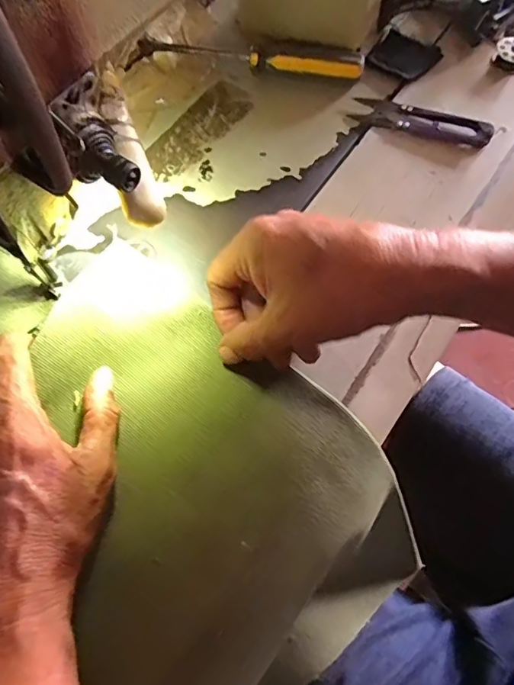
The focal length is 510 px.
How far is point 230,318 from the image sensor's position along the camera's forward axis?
300 mm

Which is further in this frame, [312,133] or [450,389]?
[450,389]

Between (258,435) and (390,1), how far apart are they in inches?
13.11

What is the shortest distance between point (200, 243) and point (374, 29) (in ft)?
0.691

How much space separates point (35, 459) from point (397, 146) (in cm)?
31.3

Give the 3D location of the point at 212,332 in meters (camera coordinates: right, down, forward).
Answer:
(-0.027, -0.006, 0.313)

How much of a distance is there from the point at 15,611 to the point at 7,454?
0.068m

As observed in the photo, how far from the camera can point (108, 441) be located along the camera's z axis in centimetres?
27.1

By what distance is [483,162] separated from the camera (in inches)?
14.59

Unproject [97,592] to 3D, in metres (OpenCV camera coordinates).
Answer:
(-0.081, 0.127, 0.262)

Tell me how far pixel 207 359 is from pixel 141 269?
0.080 meters

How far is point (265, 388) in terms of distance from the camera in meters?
0.301

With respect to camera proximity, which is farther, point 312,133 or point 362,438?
point 312,133

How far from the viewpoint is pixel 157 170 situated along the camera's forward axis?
1.205ft

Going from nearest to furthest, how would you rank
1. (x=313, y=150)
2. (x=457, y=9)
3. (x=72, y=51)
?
(x=72, y=51) → (x=313, y=150) → (x=457, y=9)

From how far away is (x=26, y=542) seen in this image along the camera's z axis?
23.0 centimetres

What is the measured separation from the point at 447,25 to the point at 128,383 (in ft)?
1.212

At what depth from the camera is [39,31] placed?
168mm

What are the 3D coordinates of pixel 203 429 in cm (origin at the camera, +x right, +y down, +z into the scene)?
(-3.0, 4.9, 29.4)

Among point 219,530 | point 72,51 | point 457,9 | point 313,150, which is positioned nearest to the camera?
point 72,51

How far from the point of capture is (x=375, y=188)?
1.174ft

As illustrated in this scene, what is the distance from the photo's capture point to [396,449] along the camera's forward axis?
48.1 cm

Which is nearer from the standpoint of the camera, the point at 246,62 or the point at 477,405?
the point at 246,62
